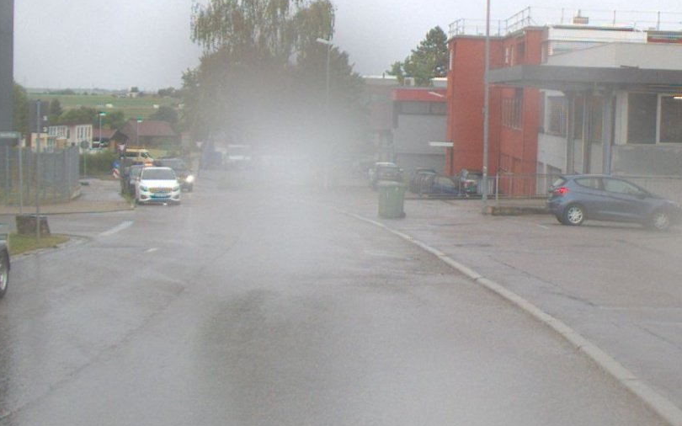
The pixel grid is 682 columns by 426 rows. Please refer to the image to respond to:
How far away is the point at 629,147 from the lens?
5254 centimetres

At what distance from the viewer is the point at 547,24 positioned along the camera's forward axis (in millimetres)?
73712

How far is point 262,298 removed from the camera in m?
17.2

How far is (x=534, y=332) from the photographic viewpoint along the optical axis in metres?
13.2

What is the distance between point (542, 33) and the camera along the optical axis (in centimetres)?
7397

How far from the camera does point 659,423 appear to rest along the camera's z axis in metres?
8.57

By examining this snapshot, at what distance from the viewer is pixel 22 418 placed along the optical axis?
8910mm

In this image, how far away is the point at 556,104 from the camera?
68735 millimetres

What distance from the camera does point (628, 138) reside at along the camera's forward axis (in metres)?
52.7
